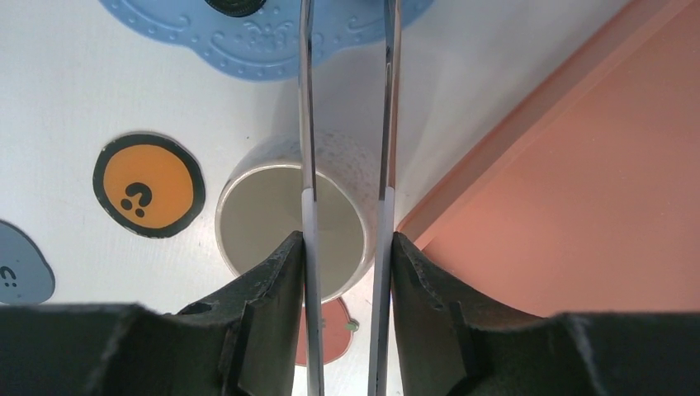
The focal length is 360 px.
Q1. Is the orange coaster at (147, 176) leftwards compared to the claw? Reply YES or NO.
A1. YES

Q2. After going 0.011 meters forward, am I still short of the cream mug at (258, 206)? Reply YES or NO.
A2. YES

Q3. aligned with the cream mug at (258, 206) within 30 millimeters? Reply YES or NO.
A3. NO

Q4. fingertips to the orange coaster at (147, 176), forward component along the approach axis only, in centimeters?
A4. 10.1

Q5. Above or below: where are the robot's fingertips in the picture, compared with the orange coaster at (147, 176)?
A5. below

